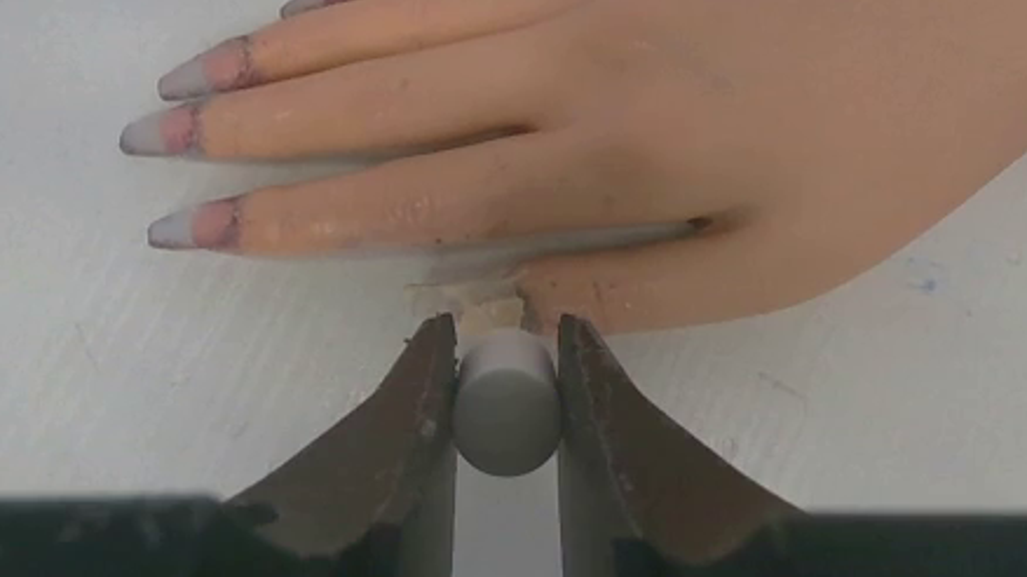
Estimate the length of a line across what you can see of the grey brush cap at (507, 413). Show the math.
Actual span: about 2.1 cm
Edge pixels: (507, 329), (507, 477)
Span in pixels = 477 - 329 = 148 px
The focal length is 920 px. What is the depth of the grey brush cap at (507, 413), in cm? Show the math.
Depth = focal length * actual span / span in pixels = 920 * 2.1 / 148 = 13.1 cm
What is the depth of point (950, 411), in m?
0.18
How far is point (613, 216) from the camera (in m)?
0.17
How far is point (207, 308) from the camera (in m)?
0.19
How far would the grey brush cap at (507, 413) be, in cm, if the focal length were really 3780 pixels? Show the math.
Depth = focal length * actual span / span in pixels = 3780 * 2.1 / 148 = 53.6 cm
